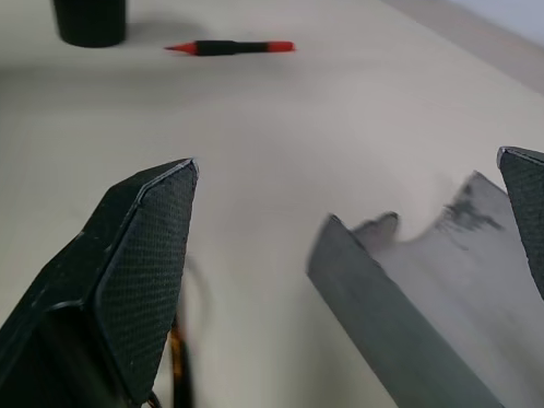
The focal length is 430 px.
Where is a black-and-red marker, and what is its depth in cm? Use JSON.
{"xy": [205, 47], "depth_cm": 40.9}
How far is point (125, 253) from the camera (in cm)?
6.4
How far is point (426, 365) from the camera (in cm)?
14.3
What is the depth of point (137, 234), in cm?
6.8
